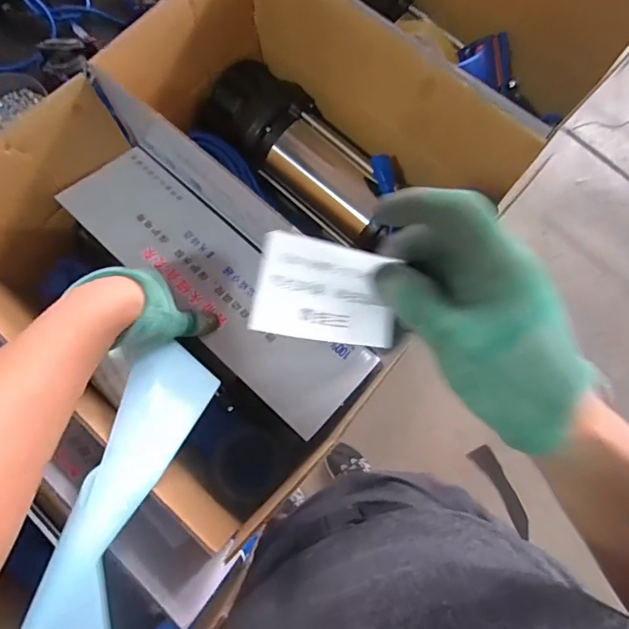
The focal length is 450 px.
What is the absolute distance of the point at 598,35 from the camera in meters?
0.519

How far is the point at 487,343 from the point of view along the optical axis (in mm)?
218

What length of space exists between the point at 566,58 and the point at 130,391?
2.102 feet

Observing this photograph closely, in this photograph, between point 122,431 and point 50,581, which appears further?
point 122,431

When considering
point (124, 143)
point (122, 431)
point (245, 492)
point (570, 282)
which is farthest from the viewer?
point (570, 282)

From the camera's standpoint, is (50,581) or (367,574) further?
(367,574)

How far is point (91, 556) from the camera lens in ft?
0.921

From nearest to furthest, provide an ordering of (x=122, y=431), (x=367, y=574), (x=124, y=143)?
(x=367, y=574) → (x=122, y=431) → (x=124, y=143)

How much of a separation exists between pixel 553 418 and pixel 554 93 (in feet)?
1.831

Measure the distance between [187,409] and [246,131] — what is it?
0.362 m

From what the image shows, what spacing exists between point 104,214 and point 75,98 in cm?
11.6

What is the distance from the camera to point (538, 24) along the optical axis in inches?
22.39

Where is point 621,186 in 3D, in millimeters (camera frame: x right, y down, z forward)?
(1034, -433, 1502)

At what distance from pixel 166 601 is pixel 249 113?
20.53 inches

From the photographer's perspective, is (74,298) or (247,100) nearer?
(74,298)

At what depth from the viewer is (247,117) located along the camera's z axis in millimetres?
563

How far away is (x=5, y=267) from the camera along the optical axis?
497 mm

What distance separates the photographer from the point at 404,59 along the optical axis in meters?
0.457

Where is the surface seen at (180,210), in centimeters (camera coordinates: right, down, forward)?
(-15.5, -12.0, 51.5)

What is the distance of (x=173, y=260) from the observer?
491 millimetres

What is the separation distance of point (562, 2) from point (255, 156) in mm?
411

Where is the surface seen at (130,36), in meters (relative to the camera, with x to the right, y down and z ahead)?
(-0.184, -0.279, 0.447)

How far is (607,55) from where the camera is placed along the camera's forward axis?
523 mm
